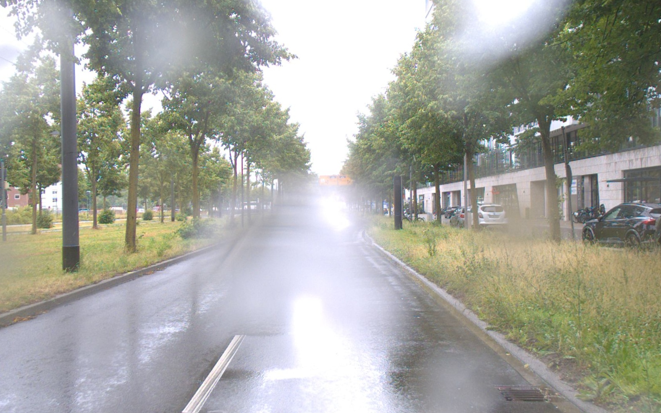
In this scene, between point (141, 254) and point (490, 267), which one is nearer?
point (490, 267)

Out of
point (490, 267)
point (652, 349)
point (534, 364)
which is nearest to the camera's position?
point (652, 349)

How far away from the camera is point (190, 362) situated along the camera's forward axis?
668 cm

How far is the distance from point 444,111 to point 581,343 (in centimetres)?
2409

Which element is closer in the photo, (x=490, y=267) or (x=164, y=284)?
(x=490, y=267)

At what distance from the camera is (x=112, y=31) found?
11.2 m

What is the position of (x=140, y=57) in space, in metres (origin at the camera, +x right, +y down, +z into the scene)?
(-5.33, -3.99, 19.17)

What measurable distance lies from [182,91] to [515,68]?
1381 cm

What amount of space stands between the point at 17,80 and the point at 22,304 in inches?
1260

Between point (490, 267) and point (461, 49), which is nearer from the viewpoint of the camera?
point (490, 267)

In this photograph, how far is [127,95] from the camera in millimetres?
21396

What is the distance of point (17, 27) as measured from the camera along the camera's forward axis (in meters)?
11.6

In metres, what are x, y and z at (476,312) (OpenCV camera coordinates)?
(2.08, 1.44, 9.62)

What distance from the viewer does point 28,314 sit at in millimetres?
9071

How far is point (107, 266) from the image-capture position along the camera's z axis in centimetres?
1493

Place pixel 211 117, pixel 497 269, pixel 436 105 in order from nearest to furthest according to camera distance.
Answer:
pixel 497 269 < pixel 436 105 < pixel 211 117

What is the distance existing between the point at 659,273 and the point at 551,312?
177 inches

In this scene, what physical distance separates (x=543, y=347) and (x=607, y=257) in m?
7.13

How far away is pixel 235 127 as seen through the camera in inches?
1443

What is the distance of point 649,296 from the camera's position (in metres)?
9.76

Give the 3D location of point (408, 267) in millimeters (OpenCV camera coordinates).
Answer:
(2030, 1525, 17631)

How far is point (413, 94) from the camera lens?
2730 centimetres

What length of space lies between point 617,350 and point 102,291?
28.9 feet
